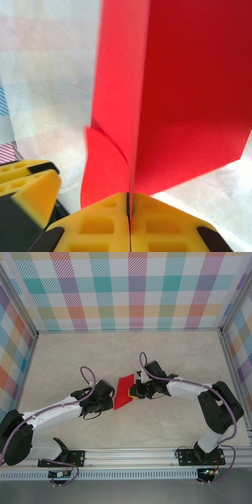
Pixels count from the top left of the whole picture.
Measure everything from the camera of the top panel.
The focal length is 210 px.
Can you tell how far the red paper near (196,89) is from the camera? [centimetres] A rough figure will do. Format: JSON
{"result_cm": 12}
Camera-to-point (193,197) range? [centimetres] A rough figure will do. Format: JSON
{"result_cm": 15}
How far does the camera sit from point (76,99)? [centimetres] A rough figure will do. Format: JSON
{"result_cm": 24}
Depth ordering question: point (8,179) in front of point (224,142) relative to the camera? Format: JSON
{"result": false}
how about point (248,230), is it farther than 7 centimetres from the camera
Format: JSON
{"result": true}
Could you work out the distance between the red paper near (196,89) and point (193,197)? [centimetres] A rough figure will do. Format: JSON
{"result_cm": 8}
